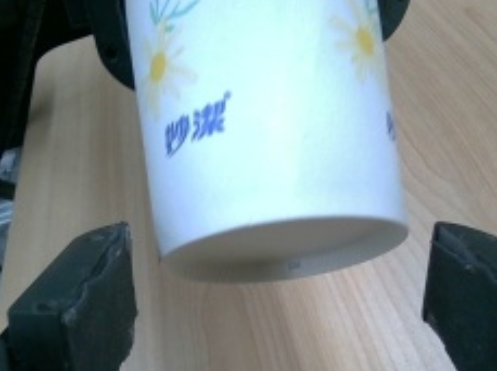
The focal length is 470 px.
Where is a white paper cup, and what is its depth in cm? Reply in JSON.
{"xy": [257, 44], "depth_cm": 8.5}
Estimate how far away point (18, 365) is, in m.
0.067
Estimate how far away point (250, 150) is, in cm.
8.3
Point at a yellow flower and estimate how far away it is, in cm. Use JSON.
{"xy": [168, 74], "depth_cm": 9.1}
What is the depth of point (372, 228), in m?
0.090
